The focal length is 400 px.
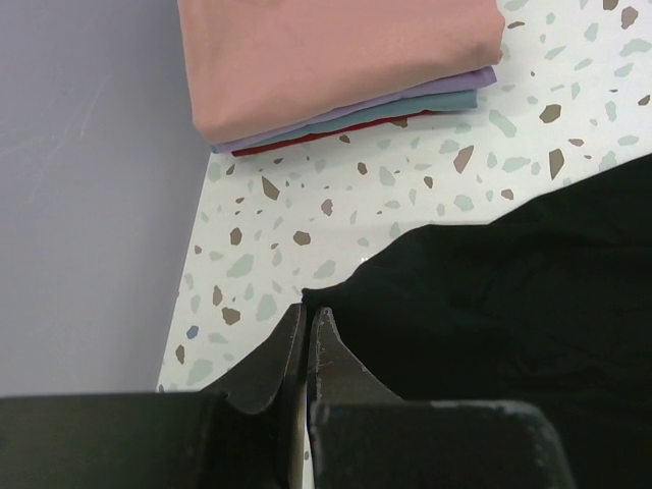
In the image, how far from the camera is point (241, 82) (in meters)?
0.321

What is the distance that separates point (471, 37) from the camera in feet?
0.905

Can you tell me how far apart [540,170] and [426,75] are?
4.98 inches

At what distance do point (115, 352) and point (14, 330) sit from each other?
0.322 ft

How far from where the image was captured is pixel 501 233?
0.321 metres

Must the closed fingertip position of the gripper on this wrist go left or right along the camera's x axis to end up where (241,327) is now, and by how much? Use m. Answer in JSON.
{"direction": "left", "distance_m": 0.081}

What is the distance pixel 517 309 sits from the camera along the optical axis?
1.043ft

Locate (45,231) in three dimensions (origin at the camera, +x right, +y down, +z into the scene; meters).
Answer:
(-0.238, -0.013, 0.325)

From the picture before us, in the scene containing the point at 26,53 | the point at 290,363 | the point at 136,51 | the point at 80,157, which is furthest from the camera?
the point at 136,51

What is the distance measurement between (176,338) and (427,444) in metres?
0.428

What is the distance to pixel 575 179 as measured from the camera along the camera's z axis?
12.57 inches

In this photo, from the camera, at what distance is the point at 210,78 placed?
324 mm

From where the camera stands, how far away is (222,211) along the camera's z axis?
0.428 m

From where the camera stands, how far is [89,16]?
0.340 m

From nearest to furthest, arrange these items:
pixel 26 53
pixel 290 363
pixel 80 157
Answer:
pixel 290 363 < pixel 26 53 < pixel 80 157

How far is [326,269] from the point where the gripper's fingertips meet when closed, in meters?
0.227

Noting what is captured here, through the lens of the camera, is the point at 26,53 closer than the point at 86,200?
Yes

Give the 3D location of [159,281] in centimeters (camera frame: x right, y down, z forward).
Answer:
(-18.7, 3.7, 42.7)

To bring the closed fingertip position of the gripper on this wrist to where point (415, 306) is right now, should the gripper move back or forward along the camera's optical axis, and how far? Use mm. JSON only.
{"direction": "forward", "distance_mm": 172}

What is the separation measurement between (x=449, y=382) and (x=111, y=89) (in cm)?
39.7

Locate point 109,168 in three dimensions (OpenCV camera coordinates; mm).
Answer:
(-212, -75, 374)

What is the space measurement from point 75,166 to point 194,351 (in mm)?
205

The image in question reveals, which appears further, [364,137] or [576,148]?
[364,137]

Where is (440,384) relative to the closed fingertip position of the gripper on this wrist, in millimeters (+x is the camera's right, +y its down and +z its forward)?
(95, 85, 168)

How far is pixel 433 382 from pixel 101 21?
425mm

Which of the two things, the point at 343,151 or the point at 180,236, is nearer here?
the point at 343,151

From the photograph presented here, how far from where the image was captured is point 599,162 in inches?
12.42
